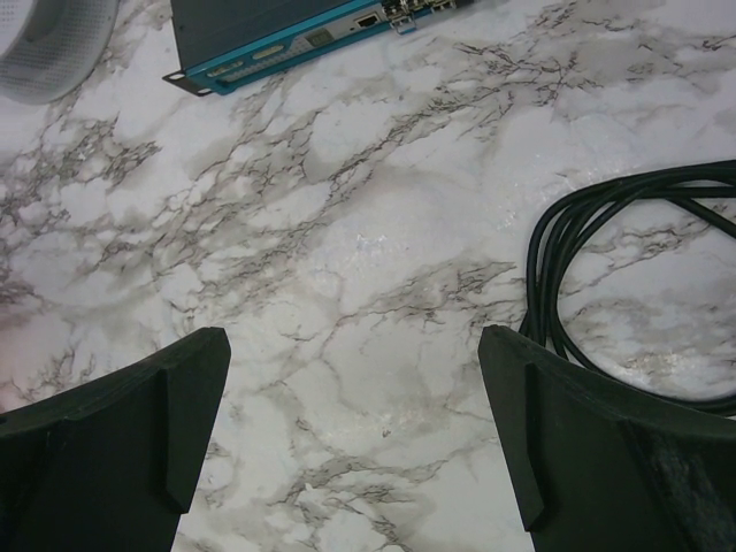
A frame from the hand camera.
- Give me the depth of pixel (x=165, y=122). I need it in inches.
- 15.1 in.
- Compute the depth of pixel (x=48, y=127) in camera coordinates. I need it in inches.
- 16.8 in.
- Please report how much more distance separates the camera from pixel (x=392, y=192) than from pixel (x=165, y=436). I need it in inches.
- 8.7 in.
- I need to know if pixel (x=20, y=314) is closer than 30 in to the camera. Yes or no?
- Yes.
